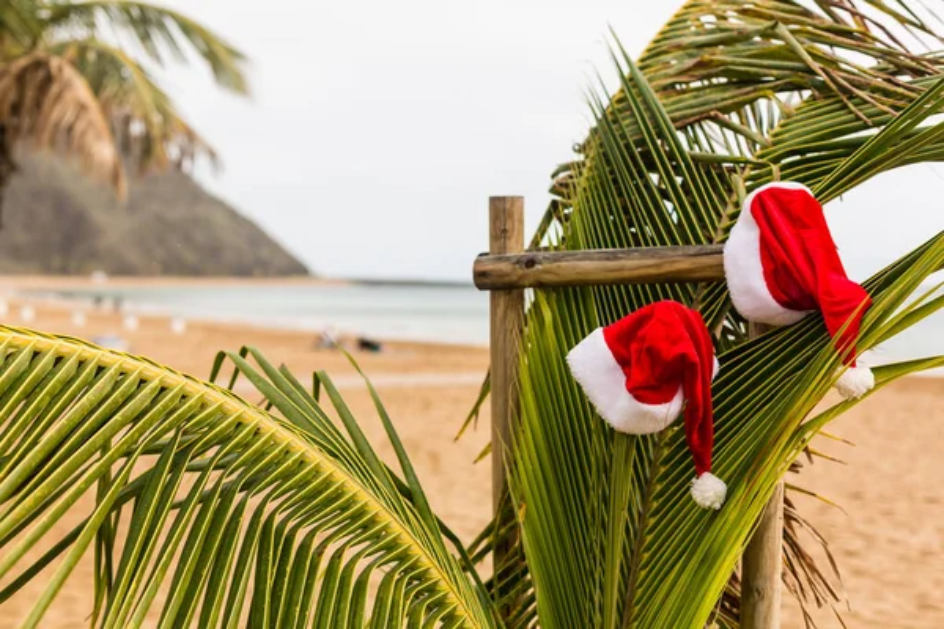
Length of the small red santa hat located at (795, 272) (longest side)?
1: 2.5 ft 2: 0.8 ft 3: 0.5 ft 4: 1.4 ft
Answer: 4: 1.4 ft
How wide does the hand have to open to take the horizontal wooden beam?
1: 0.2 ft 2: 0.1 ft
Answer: 1: 0.2 ft
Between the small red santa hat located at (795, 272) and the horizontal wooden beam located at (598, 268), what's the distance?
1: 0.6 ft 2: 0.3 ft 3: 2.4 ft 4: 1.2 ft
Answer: 4: 1.2 ft
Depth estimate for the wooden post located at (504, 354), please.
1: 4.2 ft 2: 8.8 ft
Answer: 2: 8.8 ft
